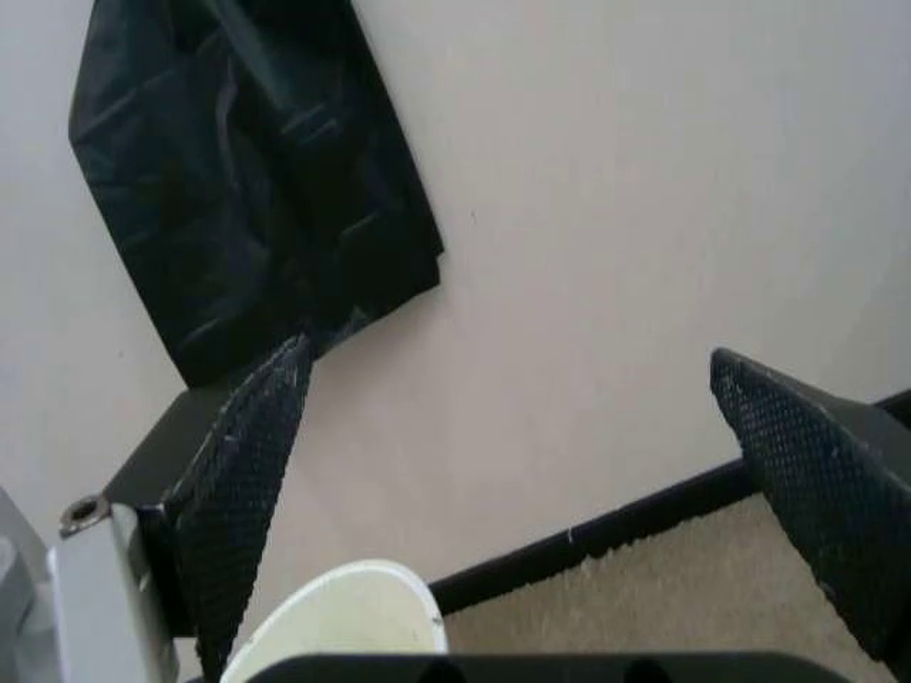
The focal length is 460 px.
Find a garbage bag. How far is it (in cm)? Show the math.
Pixel: (238, 141)
Edges: (104, 219), (391, 104)
Apparent size = √((391 - 104)² + (219 - 104)²) = 309 px
Actual size ≈ 30.8 cm
Distance from the camera = focal length · actual size / apparent size = 460 · 30.8 / 309 = 45.9 cm
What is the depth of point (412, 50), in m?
0.496
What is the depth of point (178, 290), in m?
0.500
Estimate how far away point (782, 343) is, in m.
0.595
